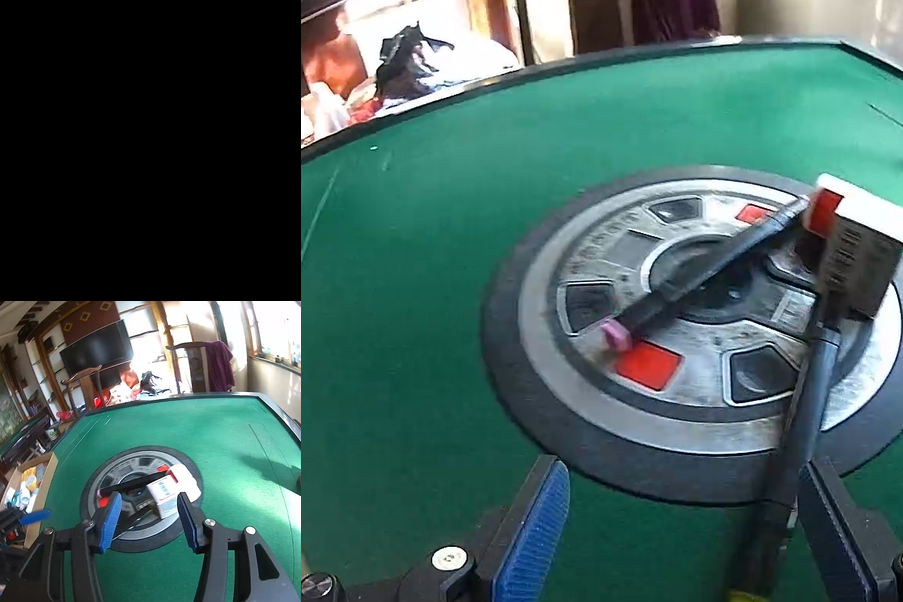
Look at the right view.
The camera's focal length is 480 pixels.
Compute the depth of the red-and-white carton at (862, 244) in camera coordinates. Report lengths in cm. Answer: Approximately 18.4 cm
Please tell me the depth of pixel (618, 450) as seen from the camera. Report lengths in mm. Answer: Approximately 176 mm
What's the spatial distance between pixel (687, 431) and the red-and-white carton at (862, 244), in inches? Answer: Approximately 4.3 in
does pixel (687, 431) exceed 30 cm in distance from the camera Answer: No
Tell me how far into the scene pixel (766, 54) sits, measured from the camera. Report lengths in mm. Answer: Approximately 529 mm
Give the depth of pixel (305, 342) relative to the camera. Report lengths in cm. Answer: Approximately 25.4 cm
